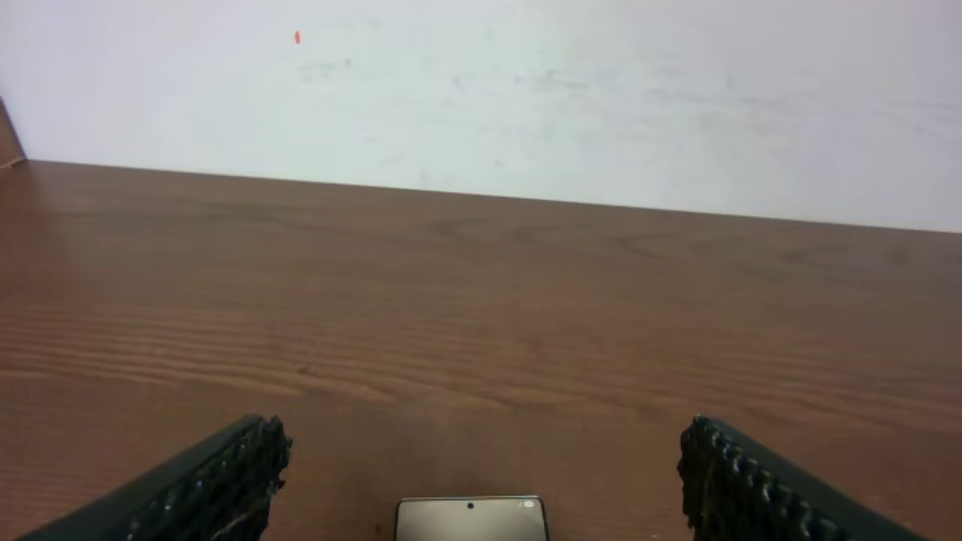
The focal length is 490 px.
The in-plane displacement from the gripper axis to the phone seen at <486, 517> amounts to 0.1 centimetres to the right and 14.4 centimetres down.
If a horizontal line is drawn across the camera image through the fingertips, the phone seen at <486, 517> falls below it.
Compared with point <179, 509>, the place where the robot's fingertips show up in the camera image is higher.
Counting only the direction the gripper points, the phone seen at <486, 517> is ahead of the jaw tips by 9.2 centimetres.
